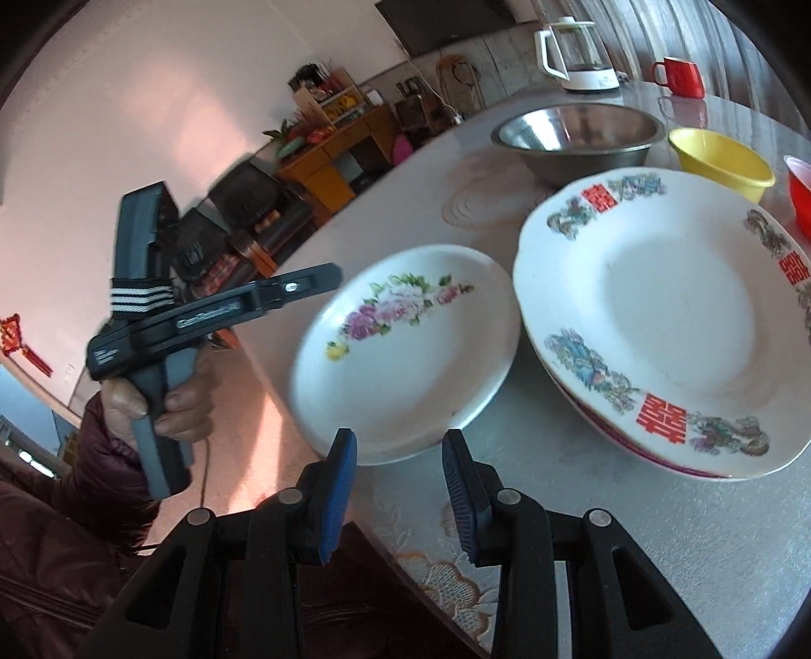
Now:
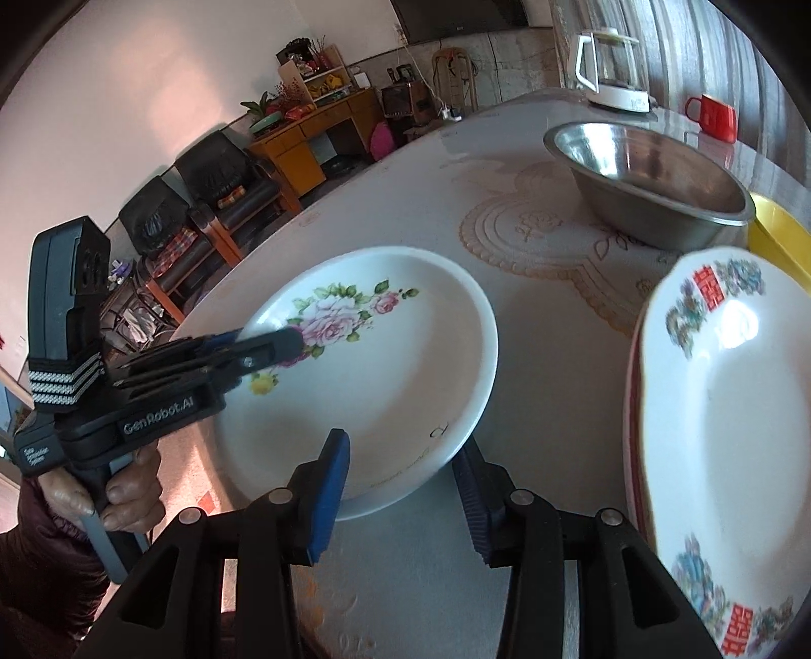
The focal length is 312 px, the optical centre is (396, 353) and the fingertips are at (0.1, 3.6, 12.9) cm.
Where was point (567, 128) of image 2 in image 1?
[510, 123]
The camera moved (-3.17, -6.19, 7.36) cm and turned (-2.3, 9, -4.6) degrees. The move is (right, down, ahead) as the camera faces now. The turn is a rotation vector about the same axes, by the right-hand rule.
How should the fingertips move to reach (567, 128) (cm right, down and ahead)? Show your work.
Same point in image 1: (510, 123)
Lens distortion: too large to triangulate
Depth ≈ 17.2 cm
Right of the camera ≈ 13.7 cm
Down from the camera ≈ -18.0 cm
From the fingertips = (right, down, depth) − fingertips = (13.7, -18.0, 17.2) − (0.1, 3.6, 12.9) = (13.6, -21.6, 4.3) cm
Between the fingers? no
